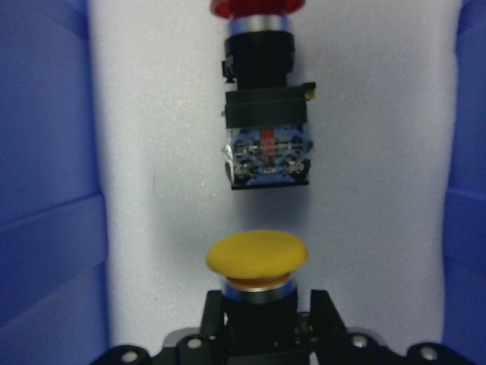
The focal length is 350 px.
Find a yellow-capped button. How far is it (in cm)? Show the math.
Pixel: (254, 254)
Edge pixels: (206, 258), (306, 251)
Span in the image = sqrt((306 - 206)^2 + (258 - 251)^2) = 100 px
Actual span ≈ 4.1 cm
Distance from the camera = focal length * actual span / span in the image = 350 * 4.1 / 100 = 14.3 cm
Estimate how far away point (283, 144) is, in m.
0.143
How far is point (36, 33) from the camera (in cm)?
12.8
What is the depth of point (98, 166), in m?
0.174
